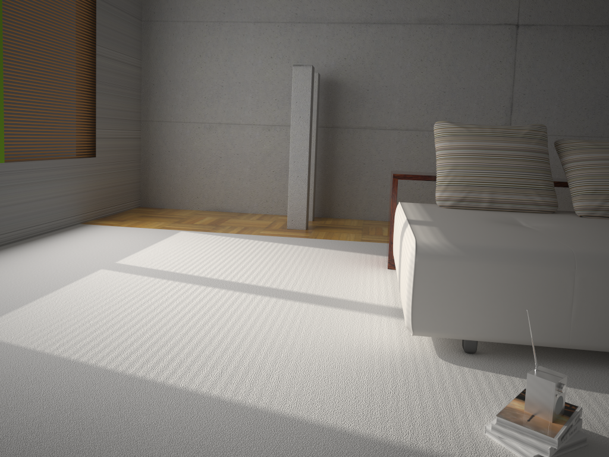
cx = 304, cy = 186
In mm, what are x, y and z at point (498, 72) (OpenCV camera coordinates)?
(2205, -1299, 5988)

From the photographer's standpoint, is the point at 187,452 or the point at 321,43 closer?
the point at 187,452

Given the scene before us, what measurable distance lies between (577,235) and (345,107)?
3901mm

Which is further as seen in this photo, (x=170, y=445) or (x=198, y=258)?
(x=198, y=258)

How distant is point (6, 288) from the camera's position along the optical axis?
3.10 m

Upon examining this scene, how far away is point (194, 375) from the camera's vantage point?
209 centimetres

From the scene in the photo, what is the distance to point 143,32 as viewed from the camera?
6.49 metres

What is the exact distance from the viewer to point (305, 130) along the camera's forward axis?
17.6ft

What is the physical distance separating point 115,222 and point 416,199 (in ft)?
11.1

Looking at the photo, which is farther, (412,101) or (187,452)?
(412,101)

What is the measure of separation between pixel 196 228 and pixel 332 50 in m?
2.64

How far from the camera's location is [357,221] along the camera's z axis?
6.22m

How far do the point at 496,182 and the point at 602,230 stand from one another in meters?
0.78

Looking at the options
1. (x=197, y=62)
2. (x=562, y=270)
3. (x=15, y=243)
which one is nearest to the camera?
(x=562, y=270)

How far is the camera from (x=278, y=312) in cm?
287

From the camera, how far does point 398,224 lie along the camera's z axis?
3285 millimetres

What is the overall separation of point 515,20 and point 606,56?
3.47ft

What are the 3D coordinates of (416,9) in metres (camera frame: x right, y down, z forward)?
(1.29, -2.03, 6.04)

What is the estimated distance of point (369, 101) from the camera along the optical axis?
6202mm

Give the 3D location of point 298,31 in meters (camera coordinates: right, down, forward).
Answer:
(-0.07, -1.83, 6.24)

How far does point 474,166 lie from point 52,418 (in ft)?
9.28

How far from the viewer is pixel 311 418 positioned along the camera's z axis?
1.80m

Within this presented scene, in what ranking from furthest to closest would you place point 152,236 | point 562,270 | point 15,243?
point 152,236, point 15,243, point 562,270
